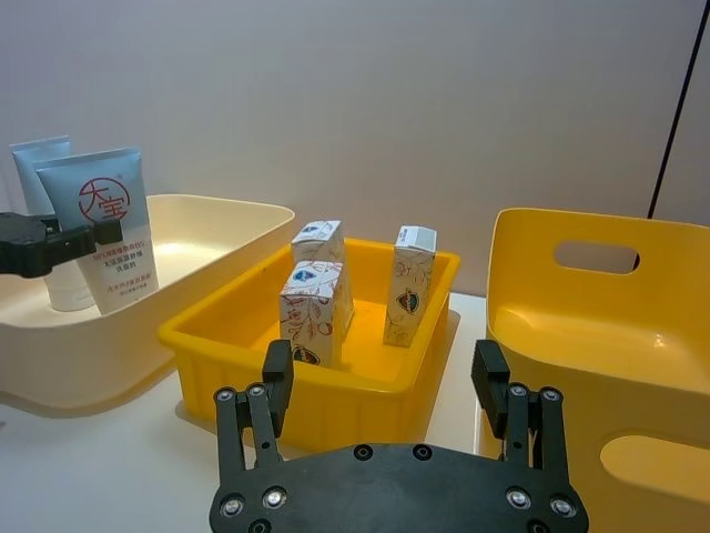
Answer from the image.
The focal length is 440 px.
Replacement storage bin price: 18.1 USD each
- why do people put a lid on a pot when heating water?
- The lid traps heat and steam so the water boils faster.
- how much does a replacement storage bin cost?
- A replacement storage bin costs 18.1 USD.
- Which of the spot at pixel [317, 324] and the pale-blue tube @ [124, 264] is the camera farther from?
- The pale-blue tube @ [124, 264].
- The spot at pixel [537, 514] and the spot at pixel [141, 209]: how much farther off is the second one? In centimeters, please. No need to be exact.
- 29cm.
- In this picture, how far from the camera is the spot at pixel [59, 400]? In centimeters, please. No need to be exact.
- 31cm.
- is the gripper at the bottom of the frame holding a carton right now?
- No, its jaws are open and empty.
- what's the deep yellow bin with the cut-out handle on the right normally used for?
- storing or carrying things
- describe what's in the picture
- A black two-finger gripper faces a yellow tray holding small patterned cartons, with a cream bin and squeeze tubes on the left and a taller yellow bin on the right.
